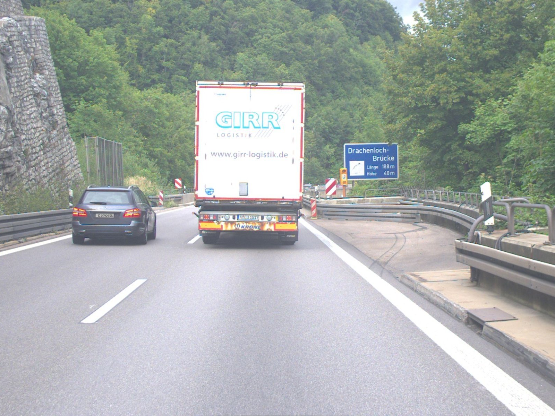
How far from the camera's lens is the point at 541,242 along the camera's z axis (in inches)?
519

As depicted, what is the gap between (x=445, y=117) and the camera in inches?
2192

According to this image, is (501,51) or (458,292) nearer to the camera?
(458,292)

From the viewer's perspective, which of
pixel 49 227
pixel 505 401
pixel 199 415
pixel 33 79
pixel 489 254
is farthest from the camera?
pixel 33 79

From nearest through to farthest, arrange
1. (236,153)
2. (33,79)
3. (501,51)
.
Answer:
(236,153)
(33,79)
(501,51)

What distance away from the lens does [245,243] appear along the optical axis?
3025 centimetres

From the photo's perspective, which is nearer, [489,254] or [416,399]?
[416,399]

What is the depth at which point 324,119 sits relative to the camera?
26.9 meters

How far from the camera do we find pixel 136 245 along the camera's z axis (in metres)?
28.2

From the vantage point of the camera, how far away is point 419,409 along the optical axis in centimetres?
817

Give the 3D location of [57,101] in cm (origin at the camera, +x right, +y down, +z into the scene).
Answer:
(-869, -420, 4689)

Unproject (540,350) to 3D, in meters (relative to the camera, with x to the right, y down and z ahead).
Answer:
(2.21, 1.19, 9.99)

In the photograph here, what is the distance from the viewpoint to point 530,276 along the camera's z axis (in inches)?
500

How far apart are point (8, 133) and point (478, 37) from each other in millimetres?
30874

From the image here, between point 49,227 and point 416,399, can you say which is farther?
point 49,227

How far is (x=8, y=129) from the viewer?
3528 centimetres

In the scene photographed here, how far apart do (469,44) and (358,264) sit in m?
34.7

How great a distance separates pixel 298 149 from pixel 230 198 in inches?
74.5

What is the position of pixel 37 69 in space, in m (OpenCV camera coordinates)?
(-8.92, -5.13, 44.08)

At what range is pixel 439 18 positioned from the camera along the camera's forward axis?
190ft

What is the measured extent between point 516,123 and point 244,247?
83.9ft

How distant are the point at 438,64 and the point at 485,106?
336 centimetres

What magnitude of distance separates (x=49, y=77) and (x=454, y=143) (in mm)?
20030
